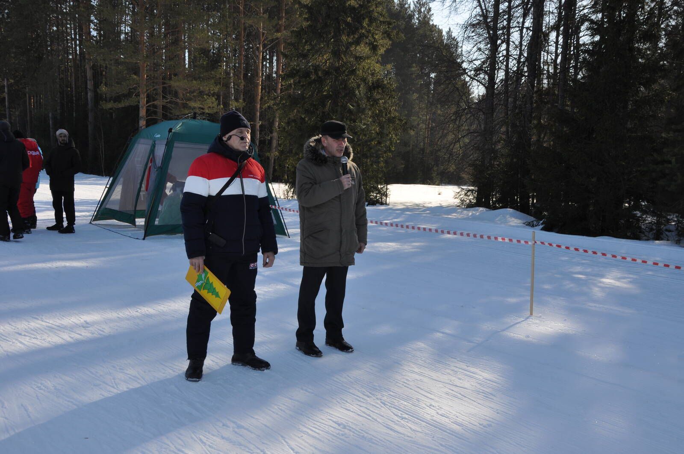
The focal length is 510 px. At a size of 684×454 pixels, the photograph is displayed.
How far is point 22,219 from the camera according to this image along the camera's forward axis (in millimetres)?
8773

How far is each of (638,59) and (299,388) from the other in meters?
11.0

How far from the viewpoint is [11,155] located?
7871 mm

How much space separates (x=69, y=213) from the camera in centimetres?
906

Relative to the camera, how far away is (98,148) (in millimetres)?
35281

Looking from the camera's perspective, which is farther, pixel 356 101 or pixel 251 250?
pixel 356 101

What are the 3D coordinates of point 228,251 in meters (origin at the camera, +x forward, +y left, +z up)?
(3.44, 0.76, -0.16)

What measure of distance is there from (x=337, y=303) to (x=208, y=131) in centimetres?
610

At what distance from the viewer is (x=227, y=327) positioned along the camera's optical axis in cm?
464

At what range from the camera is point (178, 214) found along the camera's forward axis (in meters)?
9.14

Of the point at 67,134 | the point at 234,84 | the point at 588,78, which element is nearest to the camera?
the point at 67,134

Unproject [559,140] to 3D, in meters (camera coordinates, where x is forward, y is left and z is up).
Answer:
(11.59, -4.93, 1.95)

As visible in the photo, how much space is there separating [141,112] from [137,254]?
1880 centimetres

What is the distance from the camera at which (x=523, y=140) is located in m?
14.9

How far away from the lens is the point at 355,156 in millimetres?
16969

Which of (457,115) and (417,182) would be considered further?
(417,182)

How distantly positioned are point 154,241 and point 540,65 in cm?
1266

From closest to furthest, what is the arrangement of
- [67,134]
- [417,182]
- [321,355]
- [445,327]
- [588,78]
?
[321,355] → [445,327] → [67,134] → [588,78] → [417,182]

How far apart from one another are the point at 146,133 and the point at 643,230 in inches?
411

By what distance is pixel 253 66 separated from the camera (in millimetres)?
35344

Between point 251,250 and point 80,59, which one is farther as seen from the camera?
point 80,59

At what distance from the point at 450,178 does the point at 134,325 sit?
2213 centimetres

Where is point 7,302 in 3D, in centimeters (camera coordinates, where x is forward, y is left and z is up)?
(508, 332, -75)
